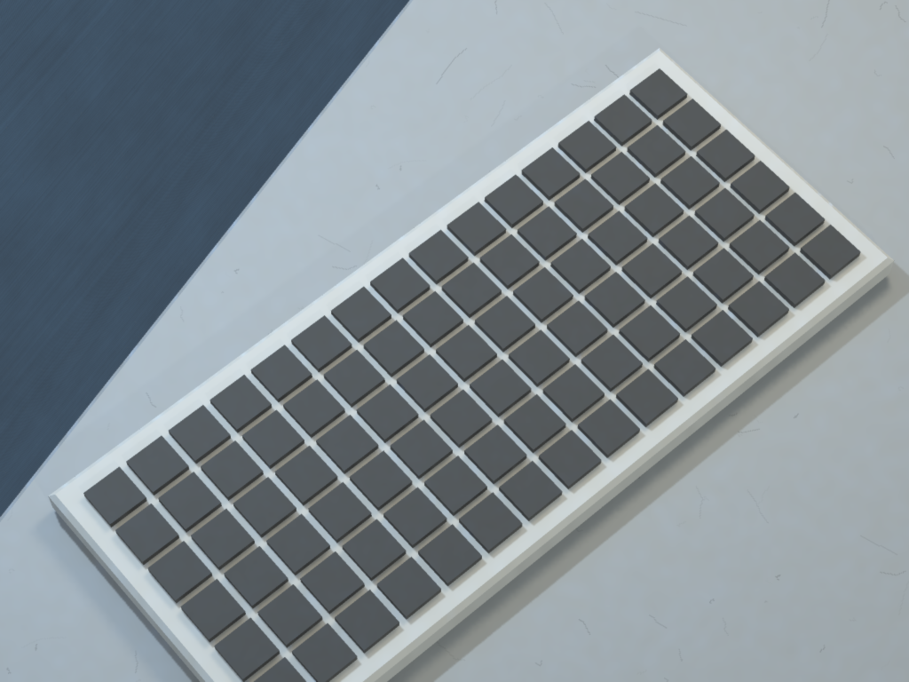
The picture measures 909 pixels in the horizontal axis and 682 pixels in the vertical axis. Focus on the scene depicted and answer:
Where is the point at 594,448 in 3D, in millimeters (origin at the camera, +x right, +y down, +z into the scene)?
(51, 39, 808)

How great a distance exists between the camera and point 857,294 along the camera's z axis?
845 mm

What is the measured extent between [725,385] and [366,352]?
0.133 metres

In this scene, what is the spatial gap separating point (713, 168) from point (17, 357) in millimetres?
657

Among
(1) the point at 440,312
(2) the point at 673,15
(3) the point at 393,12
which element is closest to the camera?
(1) the point at 440,312

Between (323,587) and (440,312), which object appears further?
(440,312)

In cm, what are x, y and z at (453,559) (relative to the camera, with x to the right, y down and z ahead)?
(0.0, 7.7, 78.4)

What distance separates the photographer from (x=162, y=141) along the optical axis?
1.429 meters

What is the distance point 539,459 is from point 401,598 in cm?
7.3

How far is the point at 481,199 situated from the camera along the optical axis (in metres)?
0.858

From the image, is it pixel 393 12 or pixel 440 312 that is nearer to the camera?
pixel 440 312

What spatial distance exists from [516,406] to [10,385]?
665 millimetres

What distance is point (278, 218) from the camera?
87.0cm

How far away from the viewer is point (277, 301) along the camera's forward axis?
0.852 meters

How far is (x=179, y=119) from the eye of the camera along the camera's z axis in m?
1.436

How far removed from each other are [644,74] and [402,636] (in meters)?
0.254

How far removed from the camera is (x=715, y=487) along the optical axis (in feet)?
2.677

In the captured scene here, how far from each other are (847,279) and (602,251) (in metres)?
0.093

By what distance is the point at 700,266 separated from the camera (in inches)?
33.08

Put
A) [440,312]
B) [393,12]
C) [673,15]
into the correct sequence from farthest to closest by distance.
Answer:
[393,12], [673,15], [440,312]

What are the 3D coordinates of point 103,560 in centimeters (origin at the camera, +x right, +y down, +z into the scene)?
(-12.4, 7.8, 78.9)

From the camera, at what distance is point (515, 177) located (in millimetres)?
859
